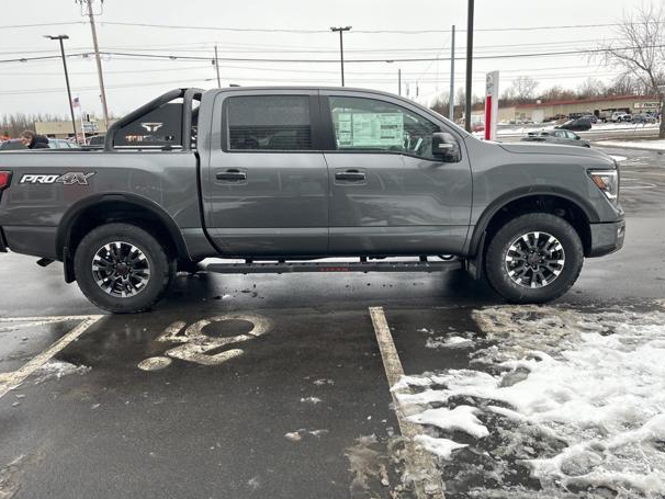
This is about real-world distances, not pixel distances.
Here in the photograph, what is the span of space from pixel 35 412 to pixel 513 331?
3.47m

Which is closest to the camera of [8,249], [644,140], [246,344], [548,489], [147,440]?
[548,489]

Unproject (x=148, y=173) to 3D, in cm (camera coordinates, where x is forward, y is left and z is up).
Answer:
(440, 160, 66)

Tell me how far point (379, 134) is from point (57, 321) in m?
3.47

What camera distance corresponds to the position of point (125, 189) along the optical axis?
14.4 ft

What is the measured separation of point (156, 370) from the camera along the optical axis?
3663 mm

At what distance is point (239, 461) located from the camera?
8.45ft

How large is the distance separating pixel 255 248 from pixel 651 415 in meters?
3.20

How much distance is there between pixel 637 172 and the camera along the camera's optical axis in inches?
720

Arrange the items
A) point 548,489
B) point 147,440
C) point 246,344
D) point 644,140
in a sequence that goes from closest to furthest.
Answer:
point 548,489
point 147,440
point 246,344
point 644,140

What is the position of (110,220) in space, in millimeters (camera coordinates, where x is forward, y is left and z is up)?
(4690, 2068, 266)

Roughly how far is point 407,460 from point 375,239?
7.72 feet

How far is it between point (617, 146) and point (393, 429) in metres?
38.8

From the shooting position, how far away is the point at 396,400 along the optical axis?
3.11 metres

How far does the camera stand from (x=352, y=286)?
5648 mm

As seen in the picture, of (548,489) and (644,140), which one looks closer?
(548,489)

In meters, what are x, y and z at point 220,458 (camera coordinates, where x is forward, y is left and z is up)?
(2.60, 0.58, -1.07)

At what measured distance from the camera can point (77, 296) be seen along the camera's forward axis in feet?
18.2

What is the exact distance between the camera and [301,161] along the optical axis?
4.42 meters

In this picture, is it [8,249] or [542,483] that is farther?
[8,249]

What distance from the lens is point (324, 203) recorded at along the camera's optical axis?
4.48 meters

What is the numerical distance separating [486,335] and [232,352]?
2.03 meters

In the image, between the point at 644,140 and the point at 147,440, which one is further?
the point at 644,140
